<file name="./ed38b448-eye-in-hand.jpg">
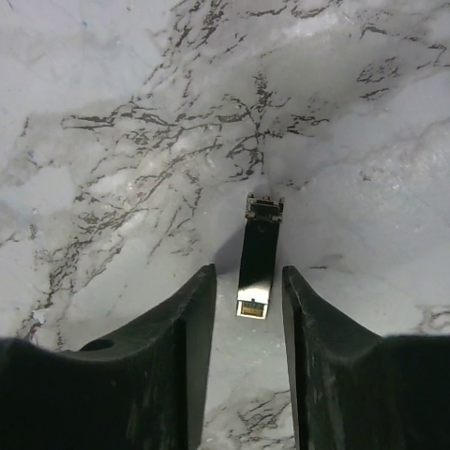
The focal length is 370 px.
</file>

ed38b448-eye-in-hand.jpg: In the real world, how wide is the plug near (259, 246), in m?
Looks like 0.013 meters.
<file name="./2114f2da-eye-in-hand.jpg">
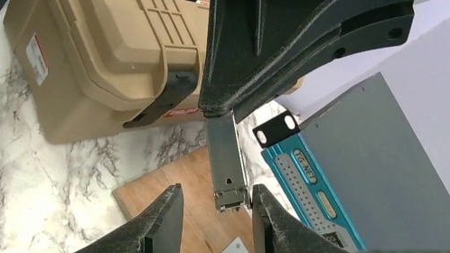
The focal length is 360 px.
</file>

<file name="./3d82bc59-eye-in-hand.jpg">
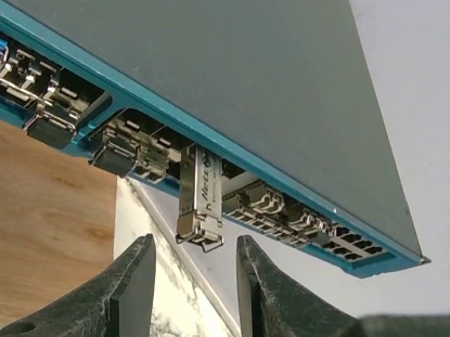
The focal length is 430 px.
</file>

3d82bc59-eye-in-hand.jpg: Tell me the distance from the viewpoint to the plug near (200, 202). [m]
Maybe 0.145 meters.
